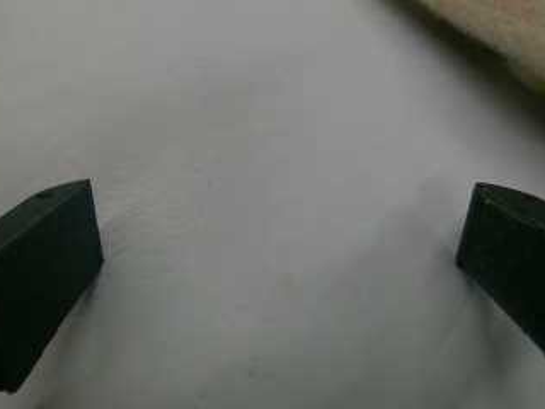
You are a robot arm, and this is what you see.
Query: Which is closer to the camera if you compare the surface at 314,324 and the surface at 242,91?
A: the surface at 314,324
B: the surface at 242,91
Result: A
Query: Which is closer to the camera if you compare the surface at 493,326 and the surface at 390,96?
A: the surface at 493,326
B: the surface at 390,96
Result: A
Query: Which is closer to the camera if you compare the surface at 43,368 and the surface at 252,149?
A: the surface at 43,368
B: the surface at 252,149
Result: A
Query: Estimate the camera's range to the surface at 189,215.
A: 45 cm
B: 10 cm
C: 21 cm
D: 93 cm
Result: B
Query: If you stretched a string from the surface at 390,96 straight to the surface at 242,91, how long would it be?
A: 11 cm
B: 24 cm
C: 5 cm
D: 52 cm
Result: C
